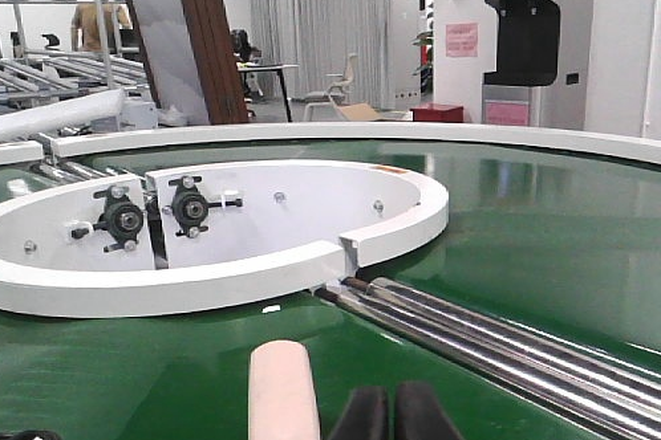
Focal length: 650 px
1. Left or right: which way must the jaws travel to line up with the broom?
Left
2. how far ahead of the gripper tips is the broom along its axis
No need to be exact.
Roughly 20 cm
